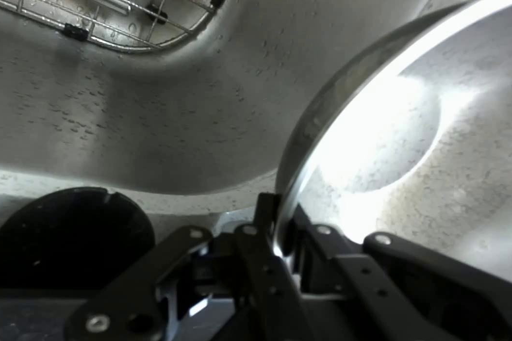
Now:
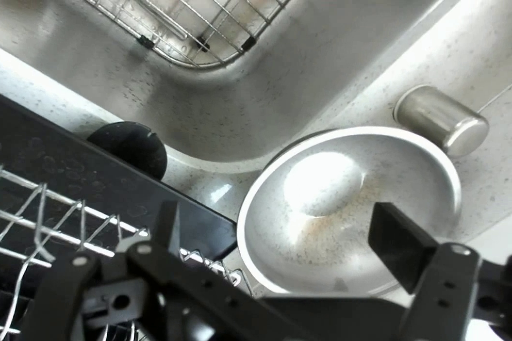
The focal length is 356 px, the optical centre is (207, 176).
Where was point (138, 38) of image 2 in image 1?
[61, 29]
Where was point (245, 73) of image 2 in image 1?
[225, 38]
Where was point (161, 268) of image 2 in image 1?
on the gripper
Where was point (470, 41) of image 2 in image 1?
out of view
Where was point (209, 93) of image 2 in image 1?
[185, 81]
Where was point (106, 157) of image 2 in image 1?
[19, 300]
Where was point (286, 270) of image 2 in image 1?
hidden
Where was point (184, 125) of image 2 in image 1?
[164, 142]
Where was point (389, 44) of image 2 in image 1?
out of view
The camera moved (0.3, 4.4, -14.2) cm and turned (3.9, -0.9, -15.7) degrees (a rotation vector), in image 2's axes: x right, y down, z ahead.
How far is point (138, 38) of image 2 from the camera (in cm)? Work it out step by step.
Match in image 1: (61, 29)
Lens distortion: small
Without the rotation = (61, 29) rotated by (-3.9, 0.9, 15.7) degrees = (112, 25)
Shift in x = 112 − 138 = -26 px
Pixels from centre = 112 − 207 = -95 px
Depth = (focal length × move right − pixels from centre × move ahead) / shift = (356 × 0.3 − (-95) × (-14.2)) / (-26) = (106.8 − 1349) / (-26) = -1242.2 / (-26) = 47.8 cm
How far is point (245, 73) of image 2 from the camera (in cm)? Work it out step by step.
Match in image 1: (225, 38)
Lens distortion: small
Without the rotation = (225, 38) rotated by (-3.9, 0.9, 15.7) degrees = (263, 75)
Shift in x = 263 − 245 = 18 px
Pixels from centre = 263 − 207 = 56 px
Depth = (focal length × move right − pixels from centre × move ahead) / shift = (356 × 0.3 − 56 × (-14.2)) / 18 = (106.8 − (-795.2)) / 18 = 902 / 18 = 50.1 cm
